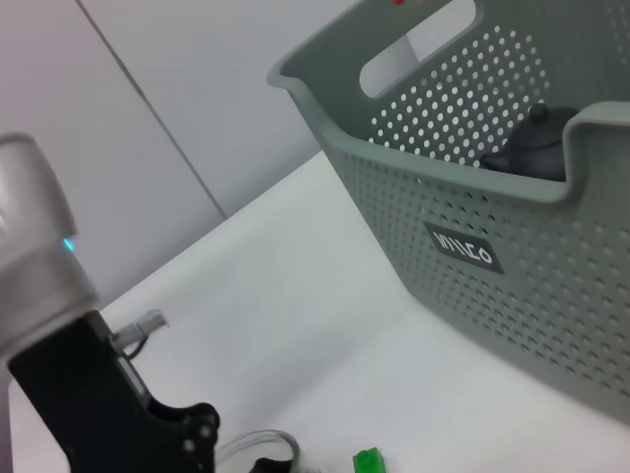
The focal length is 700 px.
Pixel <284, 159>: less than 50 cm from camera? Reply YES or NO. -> NO
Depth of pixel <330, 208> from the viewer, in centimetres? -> 70.9
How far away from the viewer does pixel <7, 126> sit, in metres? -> 0.727
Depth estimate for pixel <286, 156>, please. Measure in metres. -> 0.873
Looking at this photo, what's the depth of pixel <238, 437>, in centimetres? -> 49.6
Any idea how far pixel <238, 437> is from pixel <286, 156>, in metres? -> 0.448
